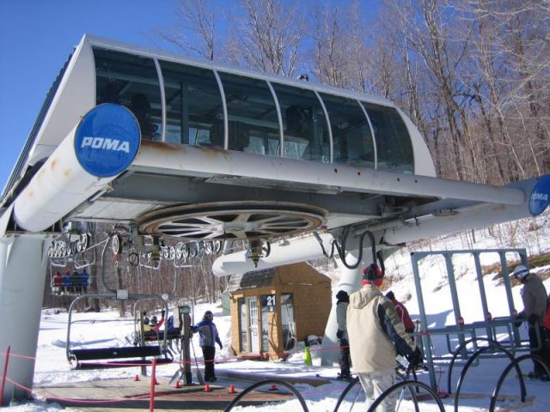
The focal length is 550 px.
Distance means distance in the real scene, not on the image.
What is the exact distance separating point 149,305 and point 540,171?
2868 centimetres

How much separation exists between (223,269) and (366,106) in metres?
7.91

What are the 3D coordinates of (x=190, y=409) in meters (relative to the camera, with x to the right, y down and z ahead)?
(-1.23, 2.96, 8.00)

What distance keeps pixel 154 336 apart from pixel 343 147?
23.6 feet

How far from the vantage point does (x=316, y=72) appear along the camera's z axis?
3064 centimetres

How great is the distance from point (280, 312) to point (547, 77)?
34.1ft

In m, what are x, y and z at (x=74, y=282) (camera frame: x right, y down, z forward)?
(-5.64, 2.16, 15.49)

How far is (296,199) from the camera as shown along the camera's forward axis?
992 centimetres

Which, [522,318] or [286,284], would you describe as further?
[286,284]

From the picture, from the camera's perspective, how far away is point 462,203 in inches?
408

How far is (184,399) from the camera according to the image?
8.98 m

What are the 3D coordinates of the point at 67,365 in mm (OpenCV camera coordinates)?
(-6670, 5123, 17719)

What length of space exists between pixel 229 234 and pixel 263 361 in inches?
253

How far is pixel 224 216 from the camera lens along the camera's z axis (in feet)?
32.7

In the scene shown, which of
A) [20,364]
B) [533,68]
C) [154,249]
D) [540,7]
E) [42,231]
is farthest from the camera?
[533,68]

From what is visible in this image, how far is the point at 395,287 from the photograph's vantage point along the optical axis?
25.0m

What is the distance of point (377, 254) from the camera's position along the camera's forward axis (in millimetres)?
13227

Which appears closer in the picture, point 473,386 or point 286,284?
point 473,386

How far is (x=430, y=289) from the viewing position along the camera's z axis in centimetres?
2261

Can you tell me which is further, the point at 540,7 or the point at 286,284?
the point at 286,284

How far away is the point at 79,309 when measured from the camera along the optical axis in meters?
48.5

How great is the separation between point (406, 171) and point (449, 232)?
5.17 ft

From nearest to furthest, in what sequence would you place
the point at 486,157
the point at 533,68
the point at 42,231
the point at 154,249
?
the point at 42,231 → the point at 154,249 → the point at 533,68 → the point at 486,157
